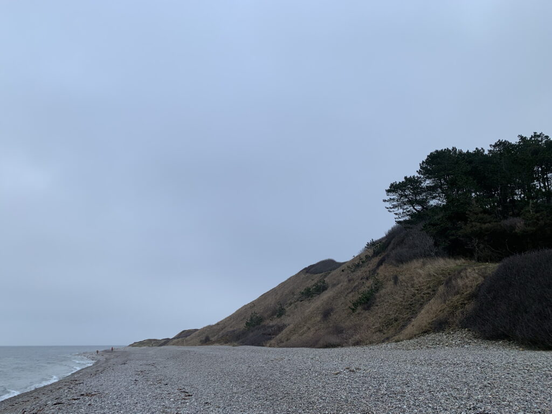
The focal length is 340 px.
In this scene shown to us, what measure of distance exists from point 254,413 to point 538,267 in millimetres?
16929

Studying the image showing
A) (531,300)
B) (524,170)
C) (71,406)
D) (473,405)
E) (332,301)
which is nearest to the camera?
(473,405)

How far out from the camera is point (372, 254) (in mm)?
46344

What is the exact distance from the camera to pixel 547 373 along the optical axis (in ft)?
29.3

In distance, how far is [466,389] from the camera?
27.4 ft

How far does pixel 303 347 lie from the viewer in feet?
97.3

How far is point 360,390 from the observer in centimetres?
972

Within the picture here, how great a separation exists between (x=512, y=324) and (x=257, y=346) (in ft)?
94.8

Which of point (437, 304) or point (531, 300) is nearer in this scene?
point (531, 300)

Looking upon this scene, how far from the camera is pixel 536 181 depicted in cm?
3331

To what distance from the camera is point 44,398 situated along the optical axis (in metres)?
16.4

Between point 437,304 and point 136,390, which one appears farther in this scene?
point 437,304

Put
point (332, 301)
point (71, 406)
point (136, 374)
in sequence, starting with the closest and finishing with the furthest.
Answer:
point (71, 406)
point (136, 374)
point (332, 301)

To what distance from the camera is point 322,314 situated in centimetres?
3650

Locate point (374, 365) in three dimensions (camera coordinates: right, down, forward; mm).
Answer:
(3903, 6233, 13555)

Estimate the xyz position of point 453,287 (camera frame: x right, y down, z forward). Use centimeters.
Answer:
(1172, 530, 2267)

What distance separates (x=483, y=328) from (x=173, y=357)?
2574cm

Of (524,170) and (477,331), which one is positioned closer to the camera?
(477,331)

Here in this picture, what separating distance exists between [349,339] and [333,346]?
4.14ft

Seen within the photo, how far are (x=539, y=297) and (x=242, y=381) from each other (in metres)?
13.9

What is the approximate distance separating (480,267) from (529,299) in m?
7.26

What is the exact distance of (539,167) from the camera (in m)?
34.3

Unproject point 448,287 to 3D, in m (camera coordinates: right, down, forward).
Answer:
(11.61, 5.43, 23.08)
